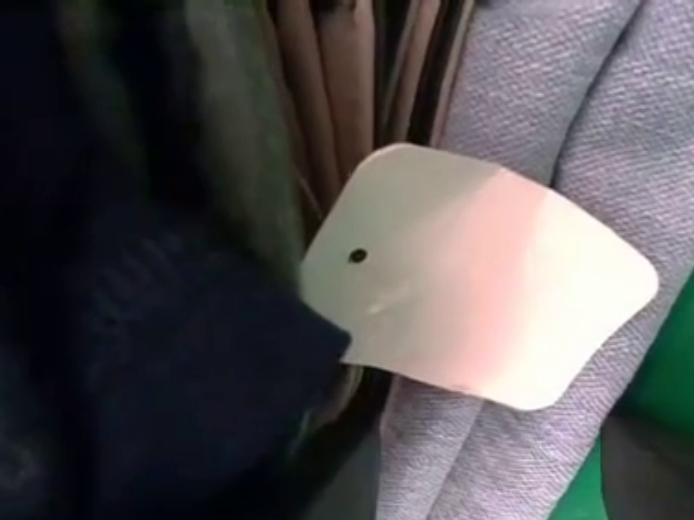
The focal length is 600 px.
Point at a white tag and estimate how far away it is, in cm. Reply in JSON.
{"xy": [478, 282], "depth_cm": 9.1}
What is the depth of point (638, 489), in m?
0.093
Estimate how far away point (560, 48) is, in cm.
8.0
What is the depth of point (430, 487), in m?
0.108
